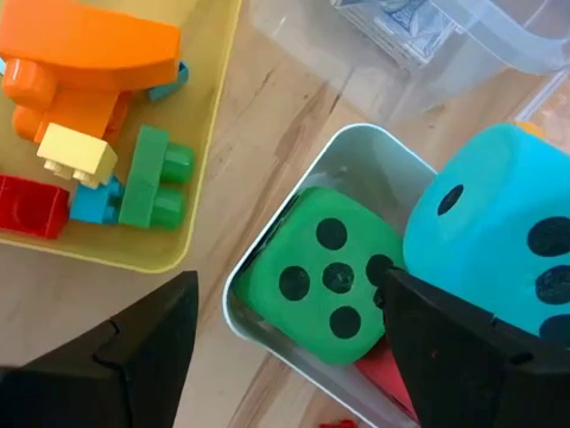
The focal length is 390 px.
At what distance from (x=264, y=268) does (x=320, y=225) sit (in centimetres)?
3.7

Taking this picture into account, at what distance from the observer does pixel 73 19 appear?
203mm

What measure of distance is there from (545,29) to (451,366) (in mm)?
169

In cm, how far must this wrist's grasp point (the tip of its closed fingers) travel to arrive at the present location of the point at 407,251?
10.7

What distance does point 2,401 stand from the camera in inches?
1.31

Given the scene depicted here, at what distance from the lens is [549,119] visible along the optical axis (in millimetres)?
326

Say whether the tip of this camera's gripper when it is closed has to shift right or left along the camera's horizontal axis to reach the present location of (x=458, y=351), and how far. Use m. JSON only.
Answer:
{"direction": "right", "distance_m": 0.031}

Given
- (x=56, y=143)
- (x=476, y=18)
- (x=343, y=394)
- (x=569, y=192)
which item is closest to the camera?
(x=569, y=192)

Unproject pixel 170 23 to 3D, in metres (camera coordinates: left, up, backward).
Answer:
(0.086, 0.143, -0.282)

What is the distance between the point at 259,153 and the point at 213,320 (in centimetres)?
12.5

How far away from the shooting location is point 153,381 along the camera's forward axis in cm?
6.9

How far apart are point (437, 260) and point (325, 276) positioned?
0.056 meters

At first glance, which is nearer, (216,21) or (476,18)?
(476,18)

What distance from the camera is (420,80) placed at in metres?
0.325

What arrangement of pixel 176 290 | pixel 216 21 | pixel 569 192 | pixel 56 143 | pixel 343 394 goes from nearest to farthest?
pixel 176 290 → pixel 569 192 → pixel 56 143 → pixel 343 394 → pixel 216 21

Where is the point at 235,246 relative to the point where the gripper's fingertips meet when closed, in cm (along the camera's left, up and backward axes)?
(3.7, -0.3, -16.5)

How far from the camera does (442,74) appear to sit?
0.329 m

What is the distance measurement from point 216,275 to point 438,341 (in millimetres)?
207

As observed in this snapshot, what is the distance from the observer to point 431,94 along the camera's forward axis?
1.071ft

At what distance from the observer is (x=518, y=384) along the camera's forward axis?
6.0 centimetres

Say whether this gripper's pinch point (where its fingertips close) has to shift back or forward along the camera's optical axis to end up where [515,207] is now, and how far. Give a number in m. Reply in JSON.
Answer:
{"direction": "forward", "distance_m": 0.038}

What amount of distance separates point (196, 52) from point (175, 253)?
15.1 centimetres

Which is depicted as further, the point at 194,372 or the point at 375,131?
the point at 194,372

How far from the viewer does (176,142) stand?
0.895ft

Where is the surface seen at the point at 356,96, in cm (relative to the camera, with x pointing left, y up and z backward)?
(-5.6, 9.3, -31.0)

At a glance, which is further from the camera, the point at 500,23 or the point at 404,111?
the point at 404,111

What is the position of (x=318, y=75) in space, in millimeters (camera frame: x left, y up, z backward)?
(-26, 108, -305)
